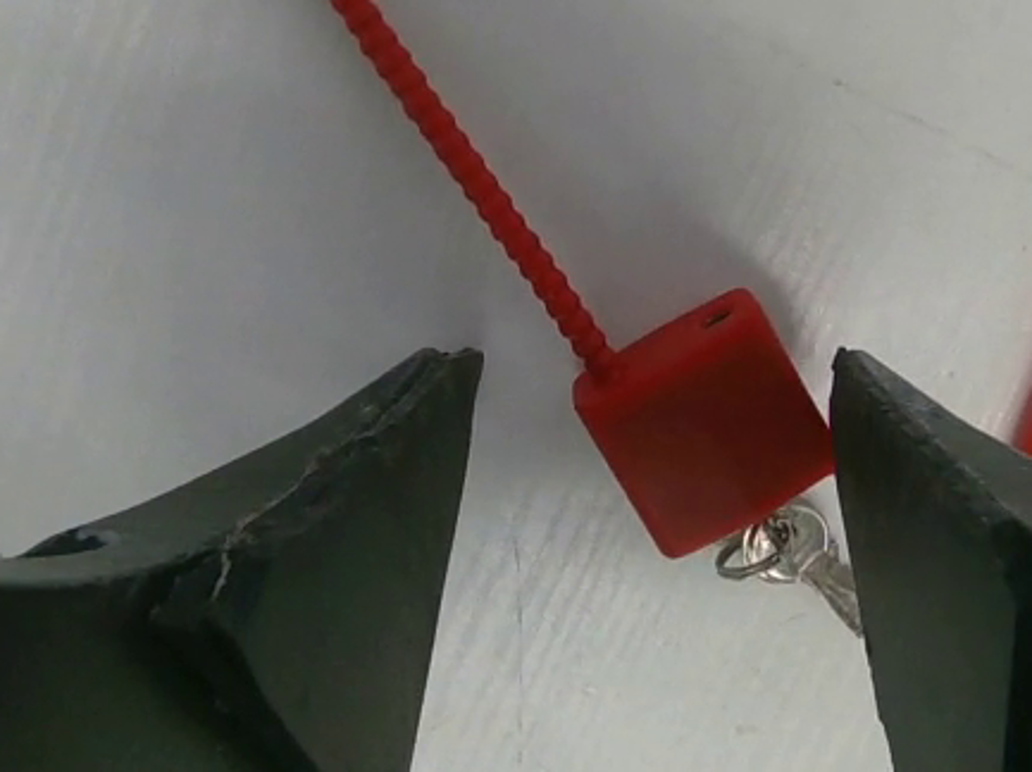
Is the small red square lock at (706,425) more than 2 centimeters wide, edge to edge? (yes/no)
Yes
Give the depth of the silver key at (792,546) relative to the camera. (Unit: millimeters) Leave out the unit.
167
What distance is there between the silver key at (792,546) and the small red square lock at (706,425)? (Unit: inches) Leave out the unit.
1.6
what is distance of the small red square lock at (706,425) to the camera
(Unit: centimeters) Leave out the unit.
14.2
